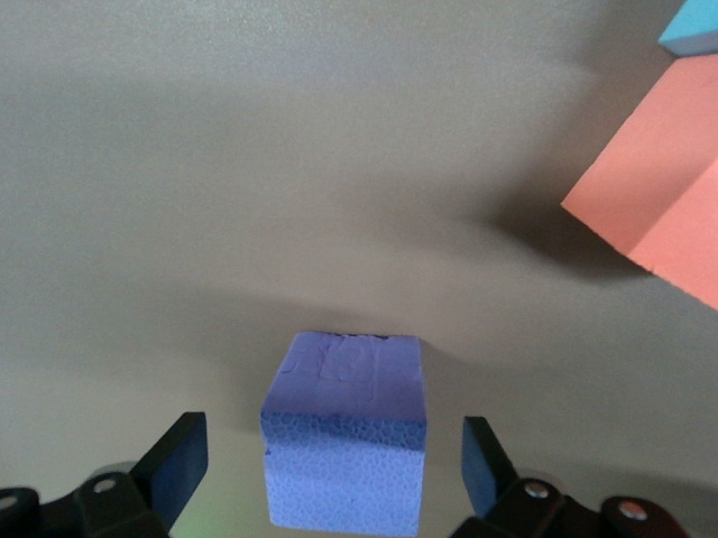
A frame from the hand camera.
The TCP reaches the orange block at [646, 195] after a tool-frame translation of 9.5 cm right, 8.8 cm up and 2.7 cm back.
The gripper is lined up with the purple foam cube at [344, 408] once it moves 0.4 cm right and 1.4 cm up.
